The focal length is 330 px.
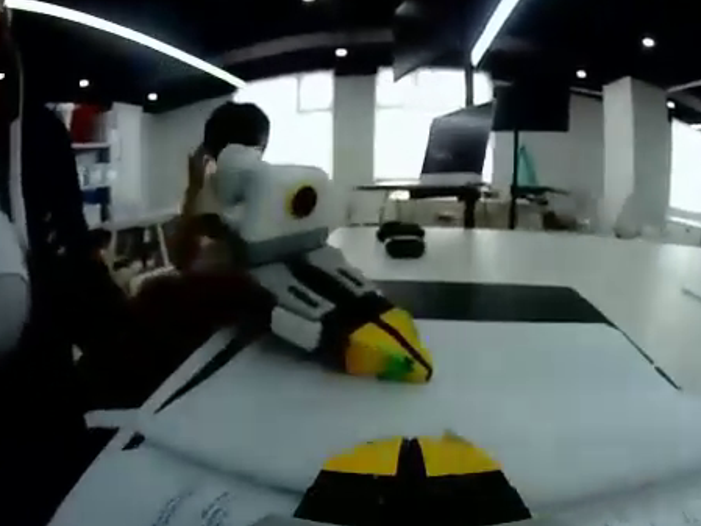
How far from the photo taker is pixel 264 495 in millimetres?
103

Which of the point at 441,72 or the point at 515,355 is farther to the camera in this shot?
the point at 441,72

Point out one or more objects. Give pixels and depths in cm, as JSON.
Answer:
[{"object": "blank white page", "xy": [530, 406], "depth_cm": 14.6}]

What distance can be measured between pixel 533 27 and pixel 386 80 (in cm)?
218.7

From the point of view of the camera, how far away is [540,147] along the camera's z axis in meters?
3.851

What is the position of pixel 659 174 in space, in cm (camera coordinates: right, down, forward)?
(394.8, -129.7, 279.5)

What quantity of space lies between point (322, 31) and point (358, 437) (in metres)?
4.412

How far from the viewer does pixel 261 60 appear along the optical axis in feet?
13.170

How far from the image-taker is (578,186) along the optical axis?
149.22 inches

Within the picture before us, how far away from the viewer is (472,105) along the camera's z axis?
2.859 ft

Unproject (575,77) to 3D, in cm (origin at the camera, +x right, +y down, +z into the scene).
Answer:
(304.0, -278.3, 337.0)

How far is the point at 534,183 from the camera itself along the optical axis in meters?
1.721

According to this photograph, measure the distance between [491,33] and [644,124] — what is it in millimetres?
2382

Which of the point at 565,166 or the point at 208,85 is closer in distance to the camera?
the point at 565,166

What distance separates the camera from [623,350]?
181 mm

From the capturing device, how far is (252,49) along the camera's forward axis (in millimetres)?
3659

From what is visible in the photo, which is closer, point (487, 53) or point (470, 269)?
point (470, 269)

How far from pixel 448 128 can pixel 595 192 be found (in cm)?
424.9
